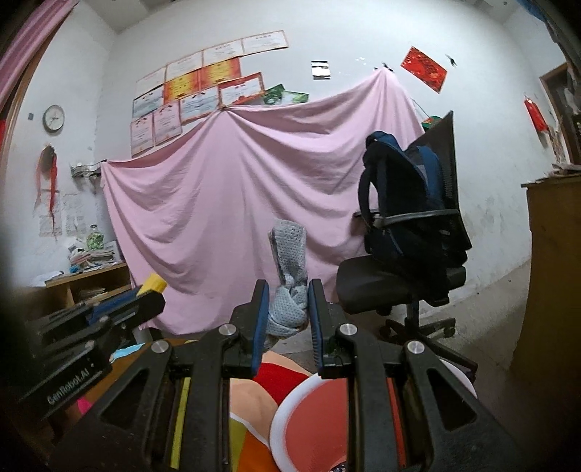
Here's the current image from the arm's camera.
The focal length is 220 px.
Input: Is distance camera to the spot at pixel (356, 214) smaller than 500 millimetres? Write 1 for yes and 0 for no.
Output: 0
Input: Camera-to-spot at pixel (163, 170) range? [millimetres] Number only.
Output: 1086
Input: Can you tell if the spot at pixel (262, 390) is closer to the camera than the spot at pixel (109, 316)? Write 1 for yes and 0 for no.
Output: 0
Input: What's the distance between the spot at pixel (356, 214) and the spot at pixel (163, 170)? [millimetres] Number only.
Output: 1057
